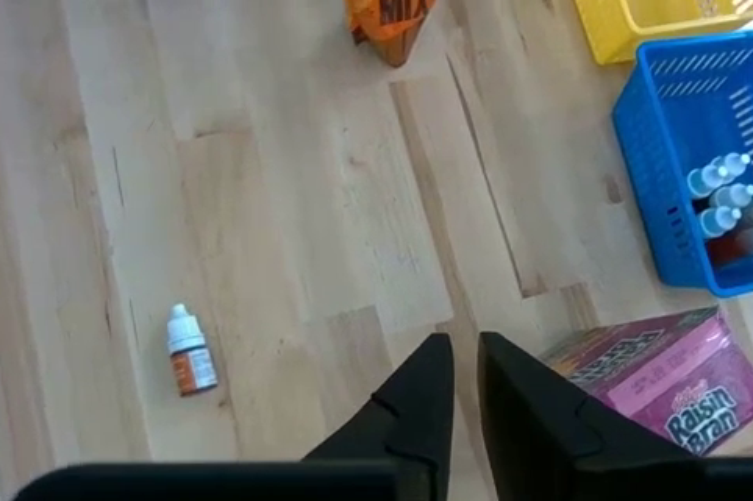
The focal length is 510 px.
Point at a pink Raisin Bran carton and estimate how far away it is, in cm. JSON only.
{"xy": [664, 367], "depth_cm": 18.4}
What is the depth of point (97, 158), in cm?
28.6
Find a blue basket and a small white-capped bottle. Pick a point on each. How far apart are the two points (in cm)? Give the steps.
Blue basket: pixel (719, 97), depth ~ 35.3 cm
Small white-capped bottle: pixel (196, 372), depth ~ 25.7 cm
Gap across the image ~ 36.5 cm
Depth gap = 35.3 - 25.7 = 9.6 cm
Straight-line distance = sqrt(gap across the image**2 + depth gap**2) = sqrt(36.5**2 + 9.6**2) = 37.7 cm
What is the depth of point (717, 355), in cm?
18.9
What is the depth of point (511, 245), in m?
0.32
